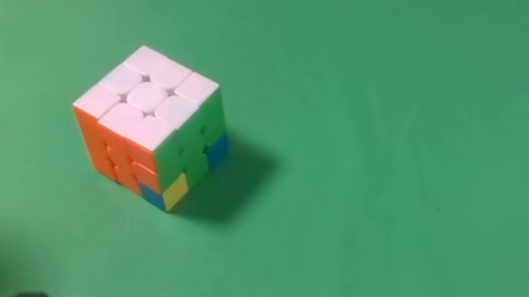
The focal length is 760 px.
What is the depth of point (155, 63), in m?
0.43
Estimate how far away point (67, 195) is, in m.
0.44
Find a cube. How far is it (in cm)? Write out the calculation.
Location: (152, 125)
Endpoints: (107, 75), (205, 175)
Size in the image = sqrt((205 - 107)^2 + (175 - 75)^2) = 140 px
True size: about 7.9 cm
Depth = focal length * true size / size in the image = 760 * 7.9 / 140 = 42.9 cm
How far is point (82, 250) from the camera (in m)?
0.41
